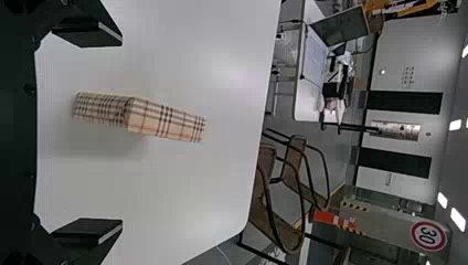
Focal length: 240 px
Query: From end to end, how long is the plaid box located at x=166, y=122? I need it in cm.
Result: 14.6 cm
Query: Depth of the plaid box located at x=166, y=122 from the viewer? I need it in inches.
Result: 9.6 in
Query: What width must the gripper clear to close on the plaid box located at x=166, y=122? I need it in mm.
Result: 30 mm
